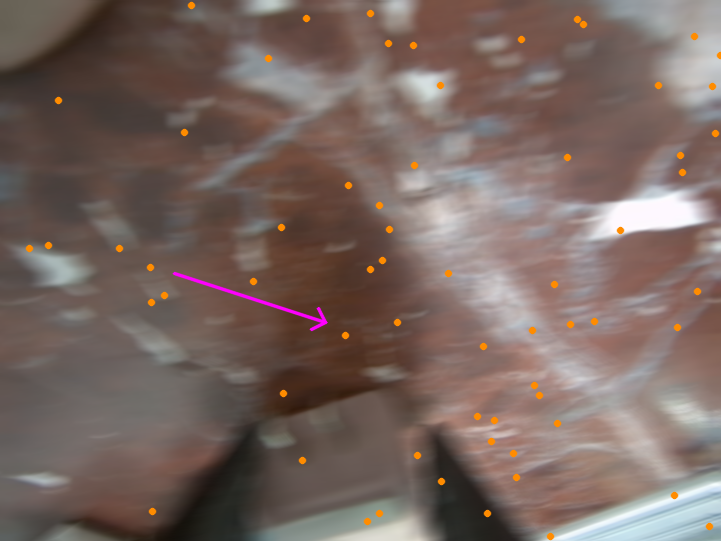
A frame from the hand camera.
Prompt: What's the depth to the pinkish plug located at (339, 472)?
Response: about 7.4 centimeters

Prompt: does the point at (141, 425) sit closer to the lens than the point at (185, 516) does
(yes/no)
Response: no

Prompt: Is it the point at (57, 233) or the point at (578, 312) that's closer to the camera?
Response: the point at (57, 233)

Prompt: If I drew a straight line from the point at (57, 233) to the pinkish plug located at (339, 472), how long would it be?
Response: about 7.9 centimeters

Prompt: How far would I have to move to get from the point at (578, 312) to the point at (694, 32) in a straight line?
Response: about 5.8 centimeters

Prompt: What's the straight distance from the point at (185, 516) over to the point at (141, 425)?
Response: about 4.2 centimeters

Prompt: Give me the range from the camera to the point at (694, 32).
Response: about 5.6 centimeters

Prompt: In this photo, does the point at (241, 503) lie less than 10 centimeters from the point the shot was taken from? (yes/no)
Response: yes

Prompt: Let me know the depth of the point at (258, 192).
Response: about 6.0 centimeters

